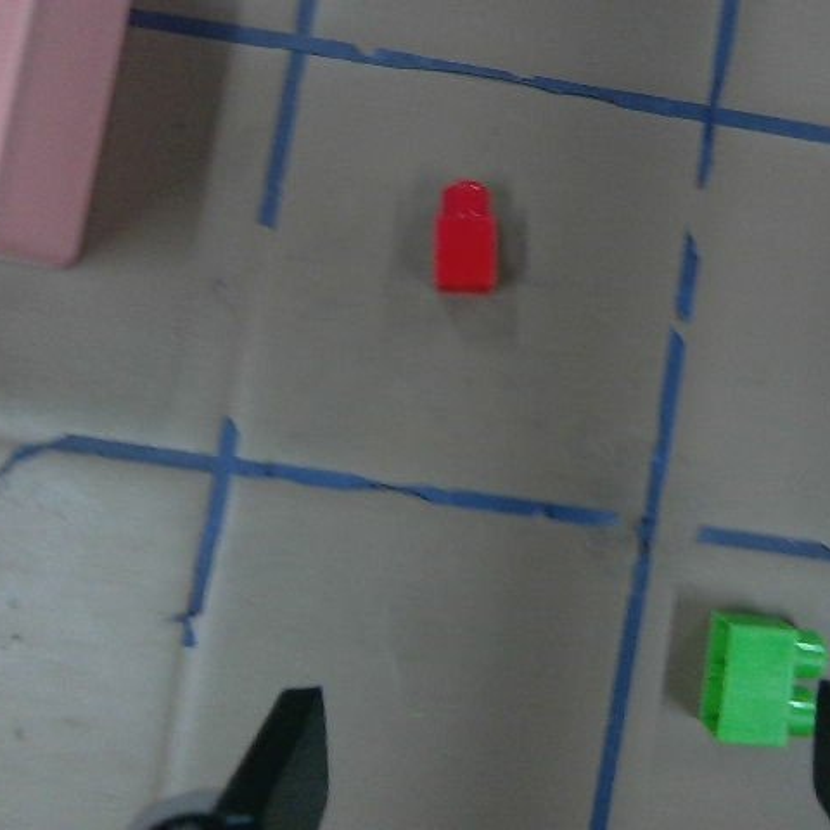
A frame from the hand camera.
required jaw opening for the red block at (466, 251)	0.031 m
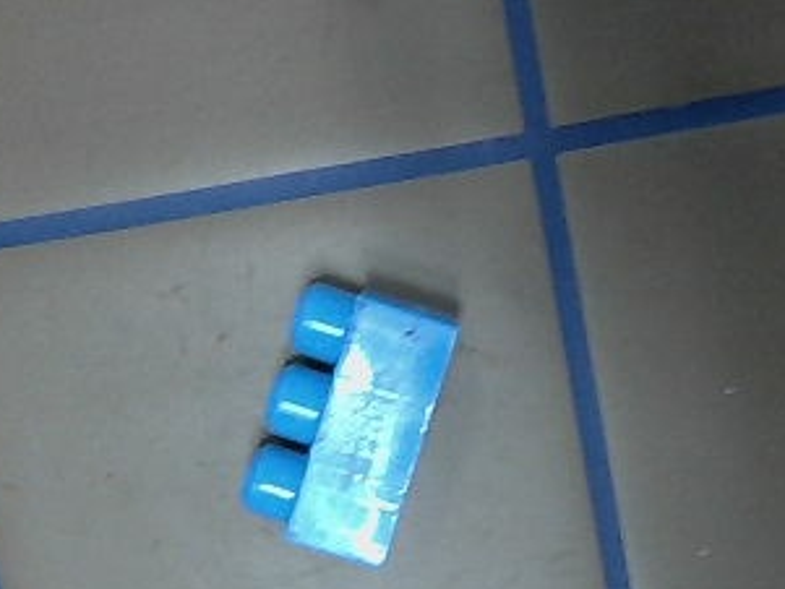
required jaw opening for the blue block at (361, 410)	0.056 m
